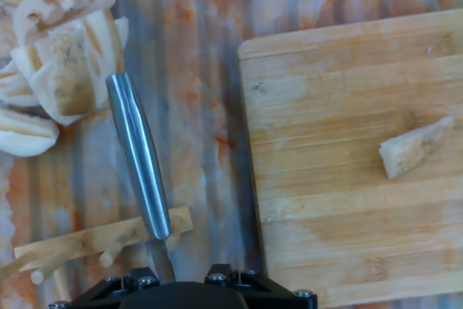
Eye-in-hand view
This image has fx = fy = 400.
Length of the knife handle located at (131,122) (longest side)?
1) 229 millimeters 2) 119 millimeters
2
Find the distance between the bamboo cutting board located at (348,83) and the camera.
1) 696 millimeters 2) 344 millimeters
2
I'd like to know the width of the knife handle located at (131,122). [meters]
0.021 meters
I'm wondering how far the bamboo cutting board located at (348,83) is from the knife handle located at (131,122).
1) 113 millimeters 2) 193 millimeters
2
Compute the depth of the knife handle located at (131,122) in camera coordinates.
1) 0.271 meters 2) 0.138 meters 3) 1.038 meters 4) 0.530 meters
1
